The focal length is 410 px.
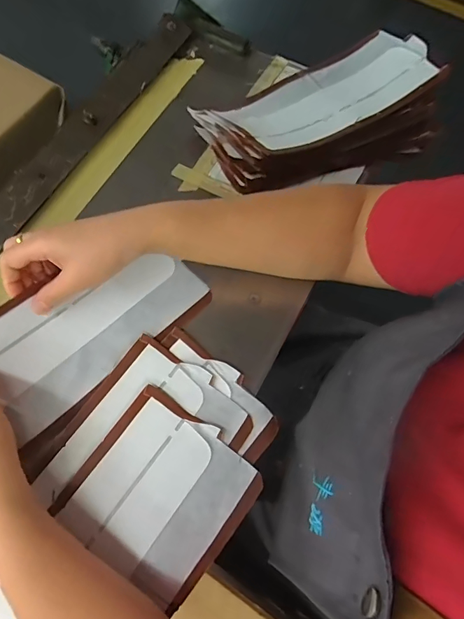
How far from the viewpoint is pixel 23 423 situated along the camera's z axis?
310 millimetres

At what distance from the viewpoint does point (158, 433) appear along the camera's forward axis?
0.331 meters

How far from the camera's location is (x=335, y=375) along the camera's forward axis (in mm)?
371

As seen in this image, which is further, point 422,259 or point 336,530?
point 422,259

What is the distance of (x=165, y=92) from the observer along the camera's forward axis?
0.497 meters

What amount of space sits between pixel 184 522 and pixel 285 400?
22.1 centimetres

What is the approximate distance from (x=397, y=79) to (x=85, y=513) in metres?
0.515

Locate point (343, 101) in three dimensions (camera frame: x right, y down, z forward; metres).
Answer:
(0.111, -0.218, 0.467)

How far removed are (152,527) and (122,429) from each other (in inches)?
3.10

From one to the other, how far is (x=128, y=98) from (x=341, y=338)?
40.8cm

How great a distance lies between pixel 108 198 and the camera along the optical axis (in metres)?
0.427

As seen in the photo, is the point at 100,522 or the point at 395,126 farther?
the point at 395,126

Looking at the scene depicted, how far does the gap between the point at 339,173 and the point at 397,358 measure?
28.7cm

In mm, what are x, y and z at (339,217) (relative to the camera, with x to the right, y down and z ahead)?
(85, -75, 364)

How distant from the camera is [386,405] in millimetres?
217

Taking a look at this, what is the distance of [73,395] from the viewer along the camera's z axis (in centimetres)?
33.4

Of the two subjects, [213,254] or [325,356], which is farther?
[325,356]

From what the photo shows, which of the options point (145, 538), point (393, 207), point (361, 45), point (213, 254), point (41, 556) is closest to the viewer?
point (41, 556)

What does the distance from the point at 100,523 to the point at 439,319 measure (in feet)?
0.897

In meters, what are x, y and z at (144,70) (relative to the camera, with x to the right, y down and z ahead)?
(-0.111, -0.289, 0.503)

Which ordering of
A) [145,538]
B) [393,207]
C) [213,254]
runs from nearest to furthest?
[145,538]
[393,207]
[213,254]

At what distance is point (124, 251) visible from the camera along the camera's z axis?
1.076 feet

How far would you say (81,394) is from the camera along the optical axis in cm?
33.7
